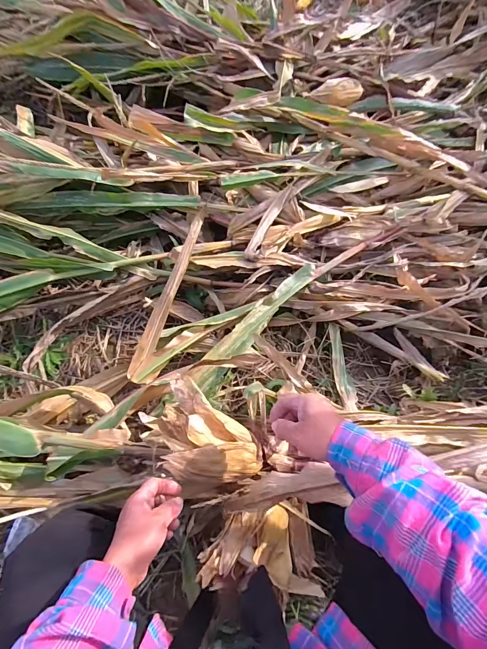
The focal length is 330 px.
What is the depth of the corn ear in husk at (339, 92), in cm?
103.9
